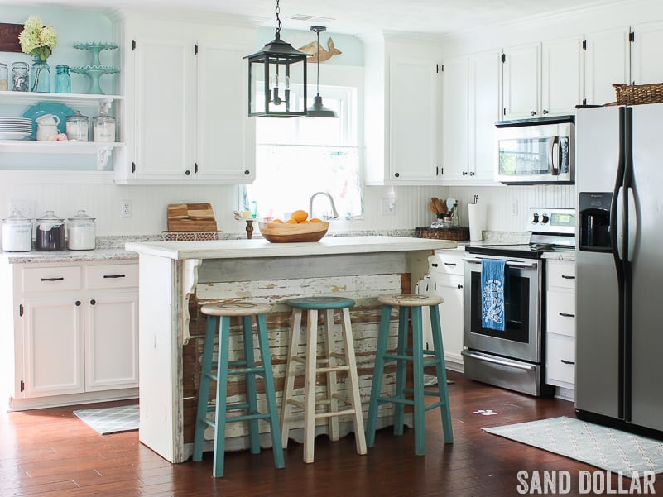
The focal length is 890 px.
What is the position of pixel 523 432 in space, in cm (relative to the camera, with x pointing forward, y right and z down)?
(454, 98, 94)

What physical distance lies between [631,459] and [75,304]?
310 centimetres

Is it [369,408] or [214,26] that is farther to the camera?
[214,26]

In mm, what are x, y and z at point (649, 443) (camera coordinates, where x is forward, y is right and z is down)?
(4302, 1544, 949)

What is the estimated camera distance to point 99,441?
4431 millimetres

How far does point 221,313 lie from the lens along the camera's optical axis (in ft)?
12.5

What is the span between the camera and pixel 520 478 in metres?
3.80

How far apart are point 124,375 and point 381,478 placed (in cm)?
208

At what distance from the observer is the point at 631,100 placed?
4.49 m

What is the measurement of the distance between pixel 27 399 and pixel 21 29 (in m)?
2.24

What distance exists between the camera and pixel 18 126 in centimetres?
532

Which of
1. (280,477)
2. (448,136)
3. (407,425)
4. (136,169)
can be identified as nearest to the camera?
(280,477)

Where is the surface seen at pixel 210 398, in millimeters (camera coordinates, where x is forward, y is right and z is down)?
(4135, -559, 694)

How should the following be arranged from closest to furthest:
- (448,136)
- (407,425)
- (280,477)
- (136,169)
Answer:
(280,477), (407,425), (136,169), (448,136)

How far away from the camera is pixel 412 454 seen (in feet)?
13.7

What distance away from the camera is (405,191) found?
692cm

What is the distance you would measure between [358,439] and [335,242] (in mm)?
952

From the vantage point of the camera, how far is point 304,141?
21.4ft

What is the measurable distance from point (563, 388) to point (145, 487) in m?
2.73

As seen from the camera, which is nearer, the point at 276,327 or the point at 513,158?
the point at 276,327

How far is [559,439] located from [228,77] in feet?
10.2

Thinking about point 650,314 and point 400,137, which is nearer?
point 650,314

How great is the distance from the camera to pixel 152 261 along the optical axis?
13.7 feet
